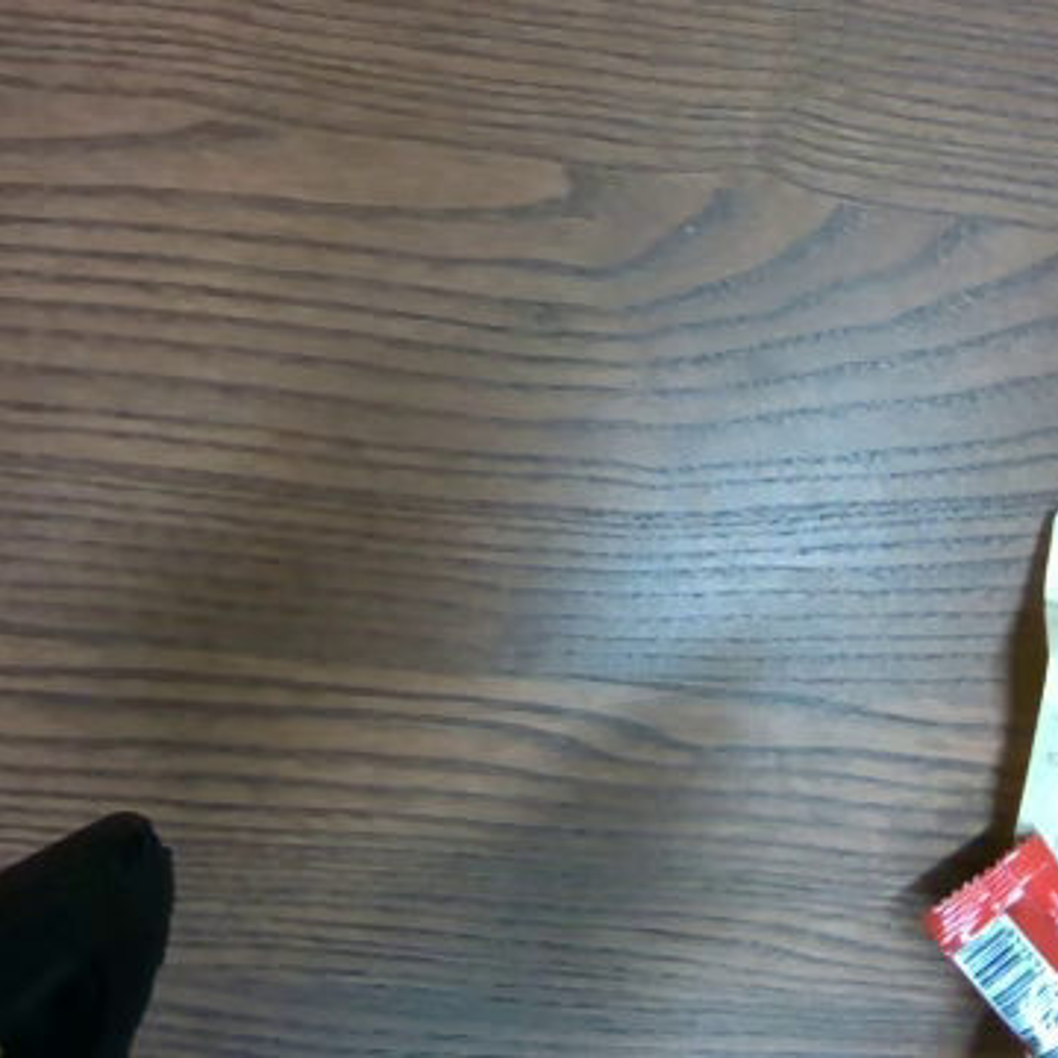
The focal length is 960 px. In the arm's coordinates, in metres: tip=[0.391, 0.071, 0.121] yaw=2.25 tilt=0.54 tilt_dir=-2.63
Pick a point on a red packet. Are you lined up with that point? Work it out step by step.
Red packet: at (1030, 950)
Going straight down, the gripper lands at: (596, 719)
Offset right in the picture ≈ 0.096 m
Offset up in the picture ≈ -0.049 m
Picture right, in the arm's axes = (cos(yaw), sin(yaw)) = (cos(2.25), sin(2.25)) = (-0.628, 0.778)
Picture up, in the arm's axes = (-sin(yaw), cos(yaw)) = (-0.778, -0.628)
Move = offset right × picture right + offset up × picture up = 0.096 × (-0.628, 0.778) + (-0.049) × (-0.778, -0.628) = (-0.022, 0.105) m
Target = tip + move = (0.391, 0.071) + (-0.022, 0.105) = (0.369, 0.176) m
Length of the move = √((-0.022)² + 0.105²) = 0.107 m
Lined up (within 0.02 m)? 0.107 ≥ 0.02, so no
